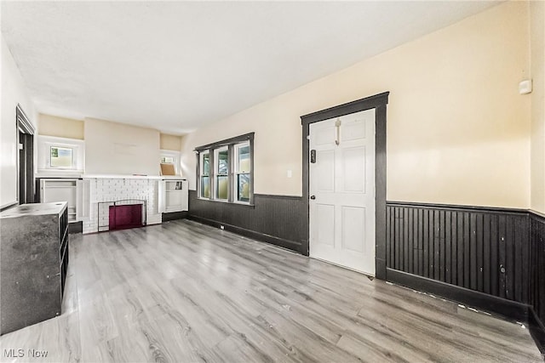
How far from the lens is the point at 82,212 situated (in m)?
5.06

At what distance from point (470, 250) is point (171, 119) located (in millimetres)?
6046

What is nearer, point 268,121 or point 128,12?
point 128,12

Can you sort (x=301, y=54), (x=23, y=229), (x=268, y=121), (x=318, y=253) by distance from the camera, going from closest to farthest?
(x=23, y=229) → (x=301, y=54) → (x=318, y=253) → (x=268, y=121)

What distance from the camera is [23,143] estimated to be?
376 centimetres

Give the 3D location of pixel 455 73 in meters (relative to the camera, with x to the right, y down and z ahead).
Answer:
(1.87, -1.11, 2.16)

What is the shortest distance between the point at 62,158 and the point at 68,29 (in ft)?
14.3

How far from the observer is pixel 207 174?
610 cm

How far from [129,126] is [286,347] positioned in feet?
21.4

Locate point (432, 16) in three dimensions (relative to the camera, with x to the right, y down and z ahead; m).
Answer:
(1.56, -1.62, 2.06)

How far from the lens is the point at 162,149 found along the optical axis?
683 cm

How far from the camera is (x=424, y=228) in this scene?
235 cm

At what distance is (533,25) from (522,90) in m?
0.53

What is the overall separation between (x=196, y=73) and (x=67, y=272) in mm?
3270

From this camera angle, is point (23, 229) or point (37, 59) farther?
point (37, 59)

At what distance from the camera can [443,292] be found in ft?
7.22

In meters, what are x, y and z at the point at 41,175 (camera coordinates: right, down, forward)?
(-5.11, -0.13, 4.66)

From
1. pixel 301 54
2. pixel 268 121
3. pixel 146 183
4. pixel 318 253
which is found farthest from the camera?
pixel 146 183

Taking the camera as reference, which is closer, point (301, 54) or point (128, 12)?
point (128, 12)

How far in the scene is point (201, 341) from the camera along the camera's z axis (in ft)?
5.31

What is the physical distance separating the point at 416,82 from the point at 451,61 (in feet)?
1.06

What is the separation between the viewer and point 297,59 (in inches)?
109

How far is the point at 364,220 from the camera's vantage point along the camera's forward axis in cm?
285
